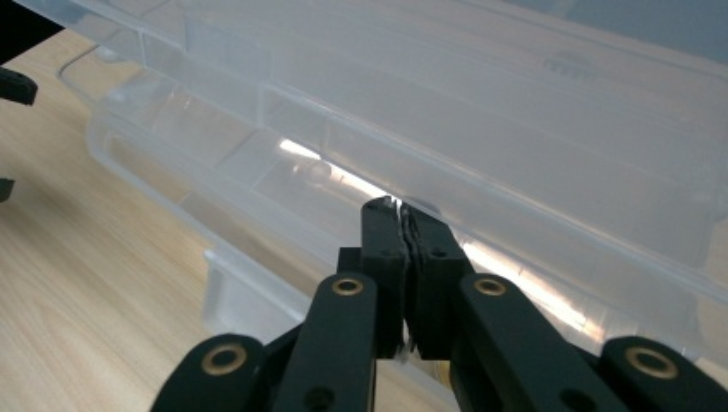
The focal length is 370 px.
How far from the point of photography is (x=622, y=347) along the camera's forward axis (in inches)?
2.48

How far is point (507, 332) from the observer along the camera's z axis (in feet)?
0.21

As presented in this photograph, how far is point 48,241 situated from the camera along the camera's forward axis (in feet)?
0.99

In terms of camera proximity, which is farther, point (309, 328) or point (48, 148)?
point (48, 148)

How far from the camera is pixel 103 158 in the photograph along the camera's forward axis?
34.1cm

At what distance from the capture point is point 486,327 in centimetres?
6.5

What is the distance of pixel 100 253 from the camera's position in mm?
294

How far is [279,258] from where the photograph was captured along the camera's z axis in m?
0.28

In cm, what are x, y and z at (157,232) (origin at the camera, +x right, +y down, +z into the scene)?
(-16.8, 2.2, 30.2)

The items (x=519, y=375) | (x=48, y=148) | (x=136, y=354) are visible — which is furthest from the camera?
(x=48, y=148)

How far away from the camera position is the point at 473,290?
0.08 metres

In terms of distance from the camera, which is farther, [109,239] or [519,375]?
[109,239]

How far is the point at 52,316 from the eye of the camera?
0.27 metres

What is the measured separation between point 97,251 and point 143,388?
4.75 inches

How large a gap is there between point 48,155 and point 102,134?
5.2 centimetres

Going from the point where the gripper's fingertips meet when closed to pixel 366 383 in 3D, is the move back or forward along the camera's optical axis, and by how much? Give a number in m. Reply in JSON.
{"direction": "back", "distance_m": 0.060}

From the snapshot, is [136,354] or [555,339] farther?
[136,354]

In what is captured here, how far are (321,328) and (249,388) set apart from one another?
0.049 ft

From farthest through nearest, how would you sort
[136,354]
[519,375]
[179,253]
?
[179,253], [136,354], [519,375]

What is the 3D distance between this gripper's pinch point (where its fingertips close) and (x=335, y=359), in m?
0.06

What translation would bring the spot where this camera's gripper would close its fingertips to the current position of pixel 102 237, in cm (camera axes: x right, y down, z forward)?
(-22.1, 2.0, 18.9)

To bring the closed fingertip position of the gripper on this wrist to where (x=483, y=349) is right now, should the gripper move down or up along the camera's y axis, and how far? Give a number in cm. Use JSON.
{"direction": "down", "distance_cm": 1.8}

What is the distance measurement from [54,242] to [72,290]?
0.05 m

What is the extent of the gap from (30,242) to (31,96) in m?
0.12

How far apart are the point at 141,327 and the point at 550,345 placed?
0.925 ft

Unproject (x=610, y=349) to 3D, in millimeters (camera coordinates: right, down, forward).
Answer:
(42, 24, 63)

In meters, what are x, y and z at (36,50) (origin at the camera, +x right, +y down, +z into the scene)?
(-0.390, -0.185, 0.444)
